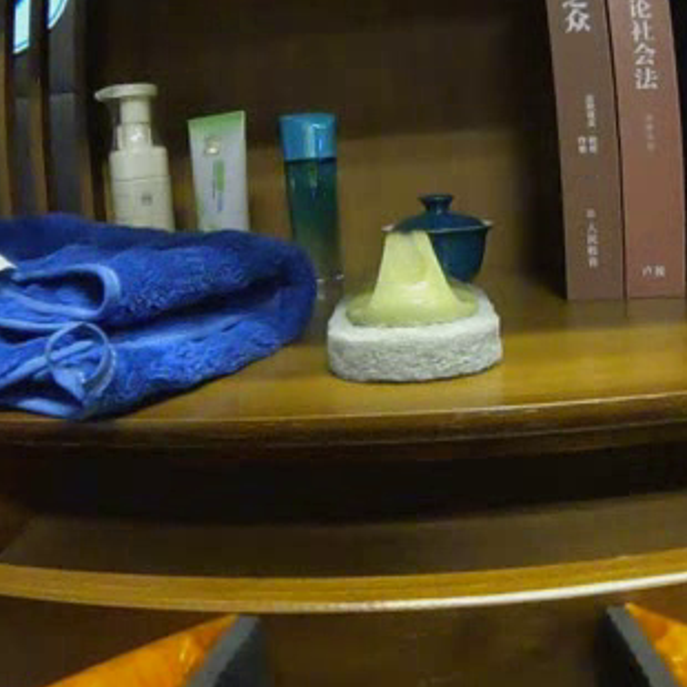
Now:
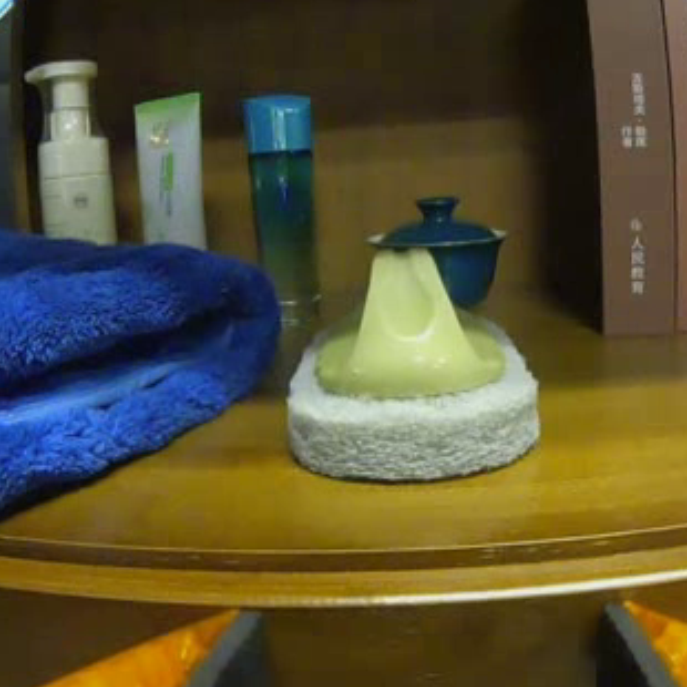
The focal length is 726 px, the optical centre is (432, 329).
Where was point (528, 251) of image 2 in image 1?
[511, 239]
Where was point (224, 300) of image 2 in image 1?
[276, 270]
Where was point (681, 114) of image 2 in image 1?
[625, 126]
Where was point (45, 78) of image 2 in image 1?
[114, 97]
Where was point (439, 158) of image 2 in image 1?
[437, 162]
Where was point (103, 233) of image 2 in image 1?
[166, 224]
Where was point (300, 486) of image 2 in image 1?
[335, 389]
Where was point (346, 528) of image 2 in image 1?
[370, 405]
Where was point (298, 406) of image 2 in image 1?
[335, 335]
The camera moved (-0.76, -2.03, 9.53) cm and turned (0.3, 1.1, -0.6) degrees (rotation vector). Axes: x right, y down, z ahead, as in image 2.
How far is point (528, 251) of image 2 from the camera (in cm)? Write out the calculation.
Same point in image 1: (511, 239)
Lens distortion: too large to triangulate
Estimated depth ~ 48.1 cm
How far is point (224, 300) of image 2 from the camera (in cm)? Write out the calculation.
Same point in image 1: (276, 270)
Lens distortion: too large to triangulate
Estimated depth ~ 26.0 cm
